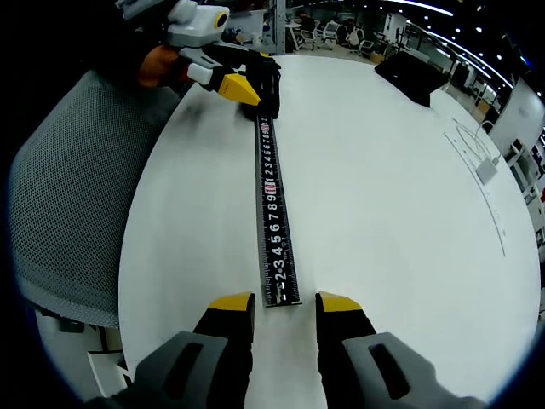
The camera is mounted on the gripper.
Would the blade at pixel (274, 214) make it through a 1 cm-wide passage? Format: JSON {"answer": false}
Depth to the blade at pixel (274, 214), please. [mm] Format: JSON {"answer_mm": 154}
